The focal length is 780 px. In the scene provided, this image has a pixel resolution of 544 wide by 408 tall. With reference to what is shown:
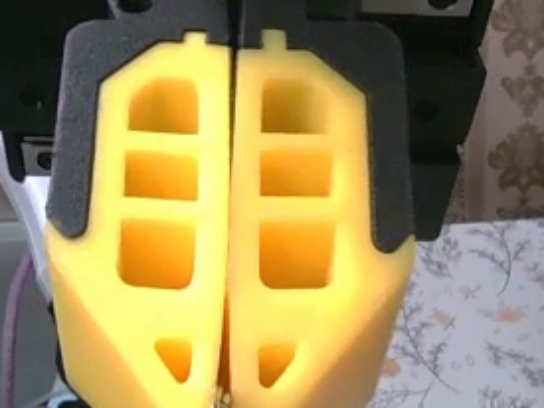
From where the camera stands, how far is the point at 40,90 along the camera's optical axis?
0.15 metres

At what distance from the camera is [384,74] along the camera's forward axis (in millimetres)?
120

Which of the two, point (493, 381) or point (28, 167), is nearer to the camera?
point (28, 167)

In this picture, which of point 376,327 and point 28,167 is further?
point 28,167

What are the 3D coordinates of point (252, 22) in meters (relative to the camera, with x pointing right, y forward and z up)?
(-0.003, 0.123, 0.029)

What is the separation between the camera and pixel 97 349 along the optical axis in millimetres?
102

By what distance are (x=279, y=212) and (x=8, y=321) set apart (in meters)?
0.34

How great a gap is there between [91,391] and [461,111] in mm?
94

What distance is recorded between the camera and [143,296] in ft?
0.33

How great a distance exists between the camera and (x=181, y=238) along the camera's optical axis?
0.11 metres

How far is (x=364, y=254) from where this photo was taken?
10.6 centimetres

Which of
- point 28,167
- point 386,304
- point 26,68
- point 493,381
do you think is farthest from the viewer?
point 493,381

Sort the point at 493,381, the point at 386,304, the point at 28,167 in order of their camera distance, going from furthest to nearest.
the point at 493,381 → the point at 28,167 → the point at 386,304

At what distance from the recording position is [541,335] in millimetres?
570

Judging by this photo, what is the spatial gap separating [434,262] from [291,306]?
0.57 m

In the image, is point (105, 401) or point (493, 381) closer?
point (105, 401)

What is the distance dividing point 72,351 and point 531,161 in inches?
27.52

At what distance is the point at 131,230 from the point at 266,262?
1.9cm

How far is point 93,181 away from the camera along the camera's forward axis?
108 mm

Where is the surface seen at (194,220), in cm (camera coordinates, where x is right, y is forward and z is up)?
(-1.1, 10.6, -0.2)

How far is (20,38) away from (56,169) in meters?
0.05

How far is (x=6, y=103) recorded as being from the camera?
0.15 metres

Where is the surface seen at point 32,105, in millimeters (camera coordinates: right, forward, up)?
(-49, 155, 20)
